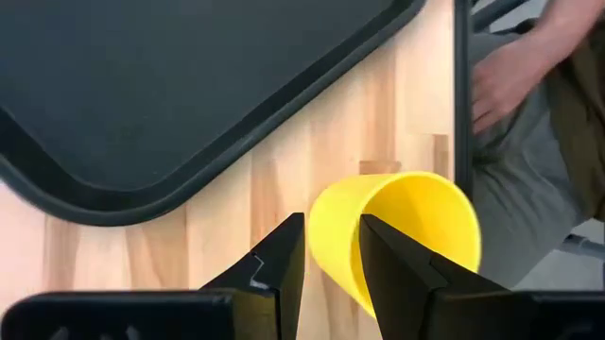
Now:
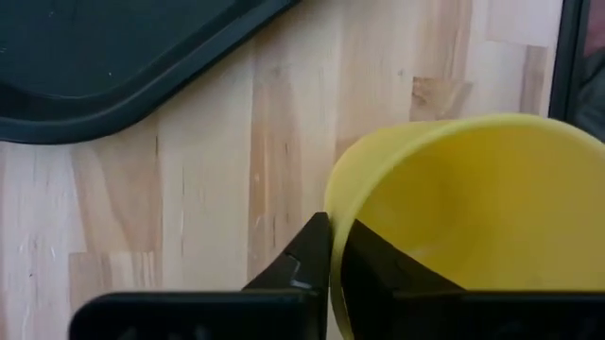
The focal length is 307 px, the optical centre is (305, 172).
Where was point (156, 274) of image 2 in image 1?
hidden
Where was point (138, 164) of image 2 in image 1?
[172, 235]
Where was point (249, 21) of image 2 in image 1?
[250, 138]
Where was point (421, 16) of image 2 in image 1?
[362, 121]
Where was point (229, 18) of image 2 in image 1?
[236, 135]
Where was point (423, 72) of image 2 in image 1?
[366, 157]
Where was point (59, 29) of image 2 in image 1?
[121, 146]
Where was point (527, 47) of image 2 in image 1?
[434, 136]
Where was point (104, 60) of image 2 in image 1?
[150, 164]
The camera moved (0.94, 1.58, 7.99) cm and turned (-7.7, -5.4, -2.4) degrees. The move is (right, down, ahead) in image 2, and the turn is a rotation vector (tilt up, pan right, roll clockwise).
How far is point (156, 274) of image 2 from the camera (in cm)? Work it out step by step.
Same point in image 1: hidden, so can't triangulate
Depth ≈ 16.9 cm
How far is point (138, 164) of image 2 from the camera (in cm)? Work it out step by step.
Same point in image 1: (172, 235)
Lens distortion: small
Corrected for the turn = (172, 235) rotated by (7.7, 5.4, 2.4) degrees = (205, 187)
Shift in x = 205 - 138 = 67 px
Pixels from centre = 205 - 305 = -100 px
Depth = (focal length · move right - pixels from centre · move ahead) / shift = (307 · 0.94 - (-100) · 7.99) / 67 = (288.58 - (-799)) / 67 = 1087.58 / 67 = 16.2 cm
